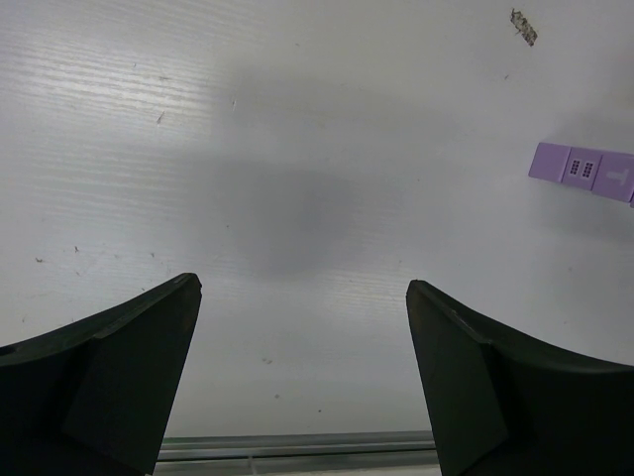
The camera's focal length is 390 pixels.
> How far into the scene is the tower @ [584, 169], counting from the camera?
around 0.29 m
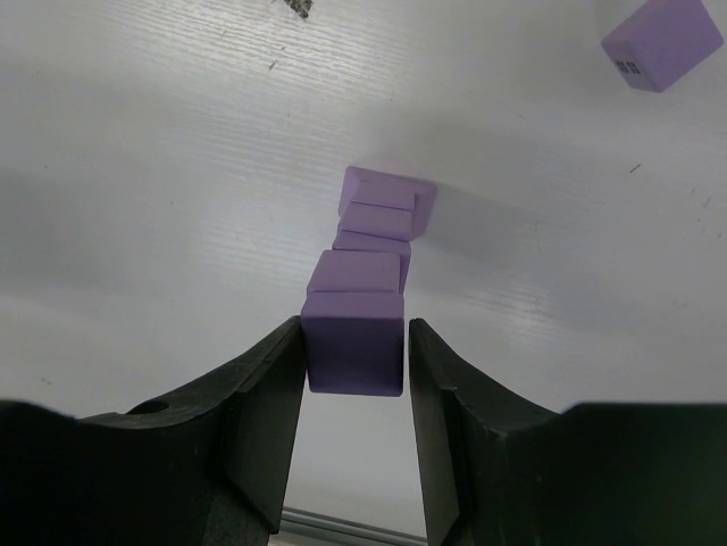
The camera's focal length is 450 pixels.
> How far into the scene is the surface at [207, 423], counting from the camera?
around 0.06 m
